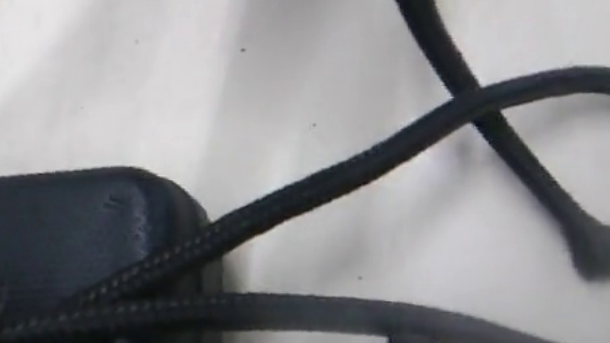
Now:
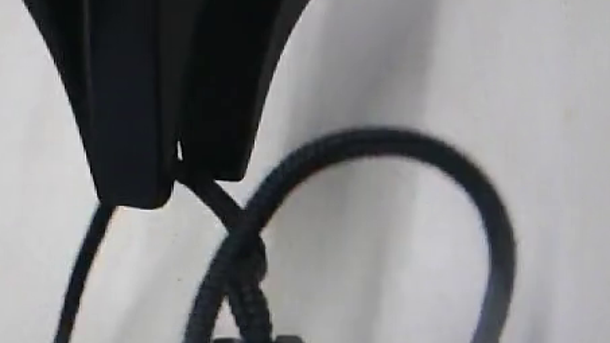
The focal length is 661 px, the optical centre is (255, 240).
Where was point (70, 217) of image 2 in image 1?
out of view
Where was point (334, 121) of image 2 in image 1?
out of view
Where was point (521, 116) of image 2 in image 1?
out of view
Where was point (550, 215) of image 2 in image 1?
out of view
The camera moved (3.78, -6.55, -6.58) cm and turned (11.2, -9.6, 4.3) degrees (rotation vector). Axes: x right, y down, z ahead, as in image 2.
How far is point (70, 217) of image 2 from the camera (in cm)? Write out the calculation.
Same point in image 1: out of view, so can't triangulate
Estimated depth ≈ 33.7 cm
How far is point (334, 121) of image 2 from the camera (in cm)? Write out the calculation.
Same point in image 1: out of view, so can't triangulate
Estimated depth ≈ 29.2 cm
